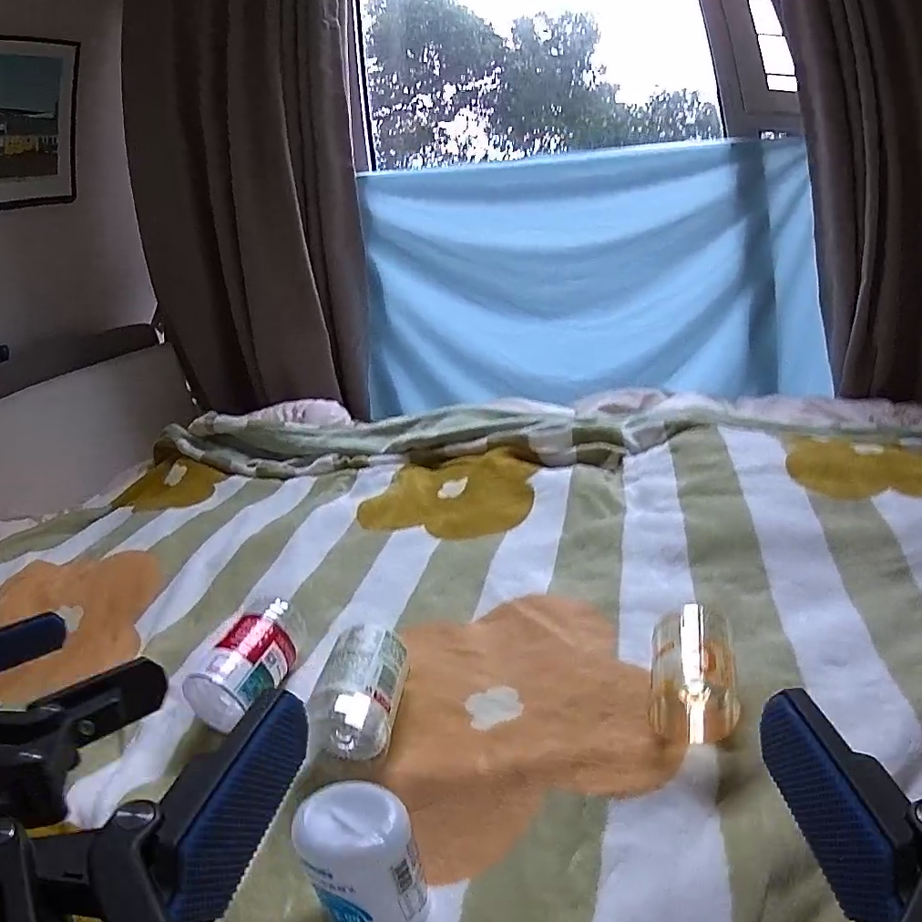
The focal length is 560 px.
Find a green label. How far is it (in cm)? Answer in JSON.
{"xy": [360, 691], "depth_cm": 34.7}
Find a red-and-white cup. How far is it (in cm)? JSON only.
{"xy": [244, 662], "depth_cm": 39.2}
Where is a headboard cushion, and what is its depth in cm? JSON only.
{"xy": [65, 440], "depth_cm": 80.9}
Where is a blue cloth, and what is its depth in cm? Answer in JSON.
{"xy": [592, 280], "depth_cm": 113.9}
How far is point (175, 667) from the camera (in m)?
0.465
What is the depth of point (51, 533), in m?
0.624
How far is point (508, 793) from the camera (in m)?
0.319
